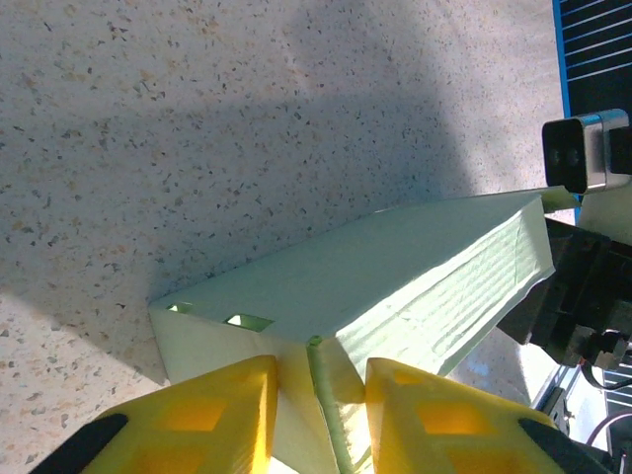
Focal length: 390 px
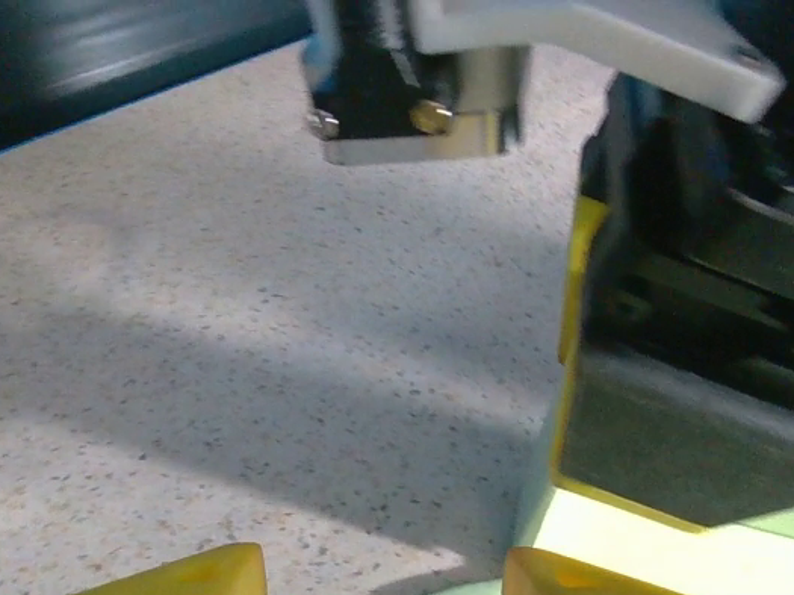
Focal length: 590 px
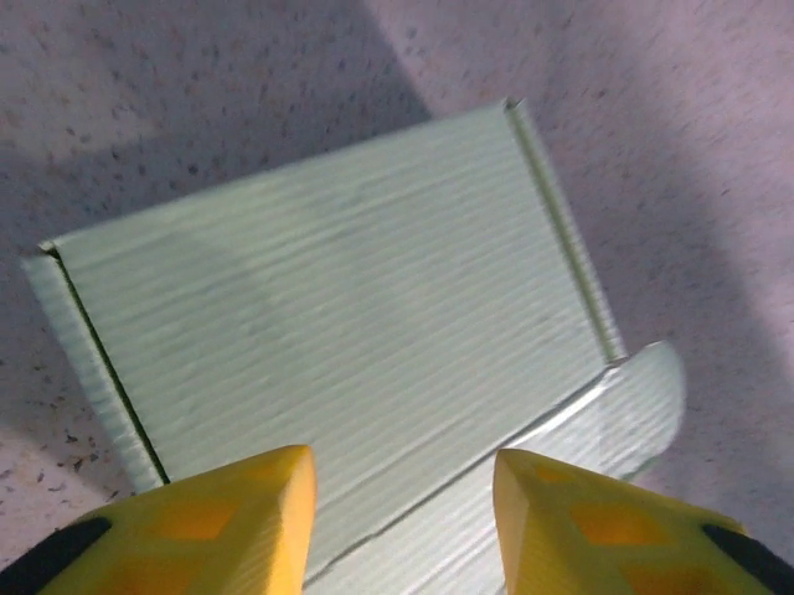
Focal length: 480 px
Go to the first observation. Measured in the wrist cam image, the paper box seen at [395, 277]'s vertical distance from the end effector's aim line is 1 centimeter up.
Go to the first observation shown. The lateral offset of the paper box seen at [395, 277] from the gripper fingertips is 2 centimeters right.
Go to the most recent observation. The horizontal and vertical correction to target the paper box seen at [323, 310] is 2 centimeters left and 1 centimeter up.
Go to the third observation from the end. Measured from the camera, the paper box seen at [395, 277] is 12 centimeters away.
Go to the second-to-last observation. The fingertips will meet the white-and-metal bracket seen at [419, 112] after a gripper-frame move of 1 centimeter right, 7 centimeters up and 4 centimeters forward.
